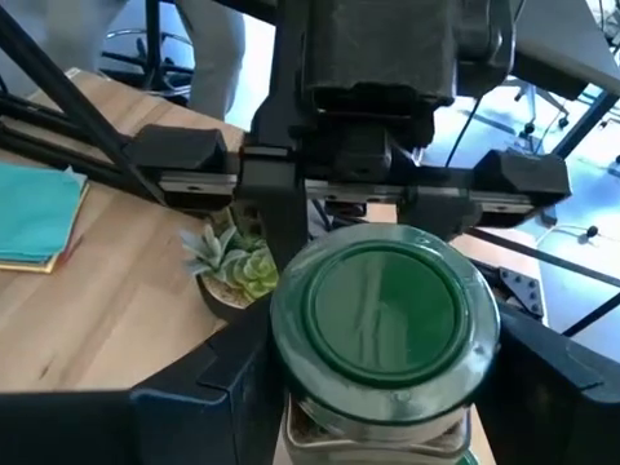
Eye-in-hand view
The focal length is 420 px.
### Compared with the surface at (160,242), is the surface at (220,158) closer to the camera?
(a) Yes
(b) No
a

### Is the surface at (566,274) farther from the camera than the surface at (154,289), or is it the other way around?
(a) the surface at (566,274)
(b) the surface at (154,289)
a

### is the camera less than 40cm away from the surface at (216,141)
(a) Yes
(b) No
a

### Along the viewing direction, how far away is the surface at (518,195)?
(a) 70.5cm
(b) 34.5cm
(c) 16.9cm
c

